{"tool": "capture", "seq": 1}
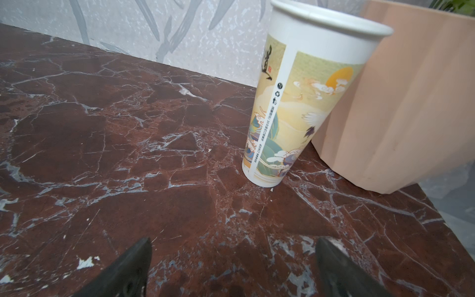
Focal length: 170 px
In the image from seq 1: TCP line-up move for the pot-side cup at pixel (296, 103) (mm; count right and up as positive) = [51, 59]
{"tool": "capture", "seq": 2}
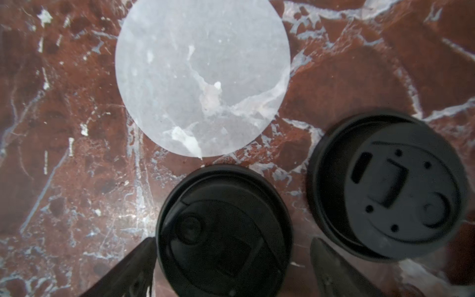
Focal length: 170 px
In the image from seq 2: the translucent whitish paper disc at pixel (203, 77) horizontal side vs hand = left
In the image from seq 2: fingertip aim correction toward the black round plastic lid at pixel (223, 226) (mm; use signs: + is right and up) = [-6, 5]
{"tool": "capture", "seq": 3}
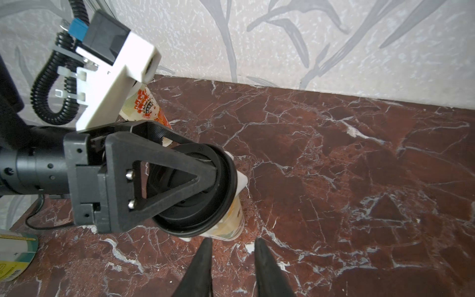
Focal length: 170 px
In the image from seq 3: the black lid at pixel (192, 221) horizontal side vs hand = left
